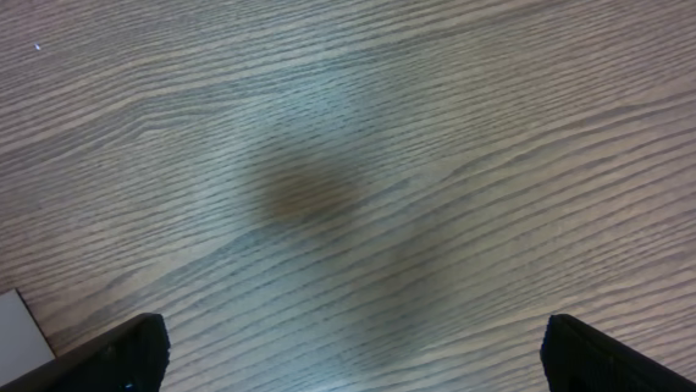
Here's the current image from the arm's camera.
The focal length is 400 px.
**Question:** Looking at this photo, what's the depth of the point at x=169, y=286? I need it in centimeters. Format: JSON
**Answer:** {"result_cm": 26.1}

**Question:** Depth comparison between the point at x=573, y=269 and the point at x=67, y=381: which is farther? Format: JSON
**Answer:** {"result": "point at x=573, y=269"}

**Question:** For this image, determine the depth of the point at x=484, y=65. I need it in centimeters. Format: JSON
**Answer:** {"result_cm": 26.2}

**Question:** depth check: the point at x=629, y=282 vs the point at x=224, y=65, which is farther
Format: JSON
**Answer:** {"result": "point at x=629, y=282"}

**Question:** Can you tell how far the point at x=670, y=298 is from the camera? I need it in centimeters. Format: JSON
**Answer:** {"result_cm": 29.3}

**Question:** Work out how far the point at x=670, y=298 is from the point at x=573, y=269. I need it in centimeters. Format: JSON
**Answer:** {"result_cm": 8.3}

